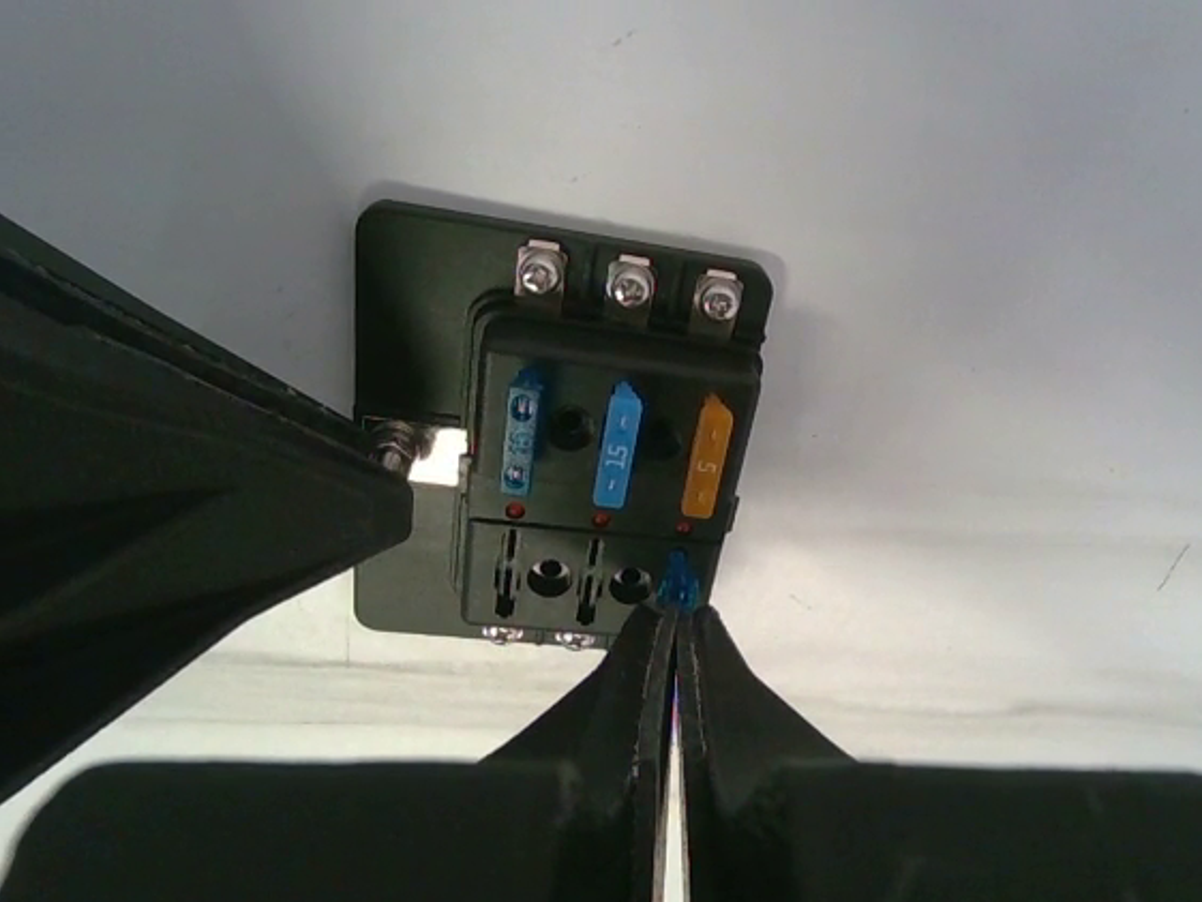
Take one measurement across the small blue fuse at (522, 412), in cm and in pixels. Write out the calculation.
Real size ~ 2.1 cm
Opposite edges: (512, 493), (528, 369)
Size in pixels = sqrt((528 - 512)**2 + (493 - 369)**2) = 125 px
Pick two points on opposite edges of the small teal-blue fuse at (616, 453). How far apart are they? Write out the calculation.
Real size ~ 2.1 cm
Opposite edges: (607, 506), (629, 386)
Size in pixels = sqrt((629 - 607)**2 + (506 - 386)**2) = 122 px
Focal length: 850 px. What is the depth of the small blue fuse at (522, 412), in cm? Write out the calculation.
Distance = focal length * real size / size in pixels = 850 * 2.1 / 125 = 14.3 cm
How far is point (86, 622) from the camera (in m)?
0.109
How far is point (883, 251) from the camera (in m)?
0.154
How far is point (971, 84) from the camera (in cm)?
14.0
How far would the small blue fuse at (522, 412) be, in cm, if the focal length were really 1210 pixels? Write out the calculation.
Distance = focal length * real size / size in pixels = 1210 * 2.1 / 125 = 20.3 cm
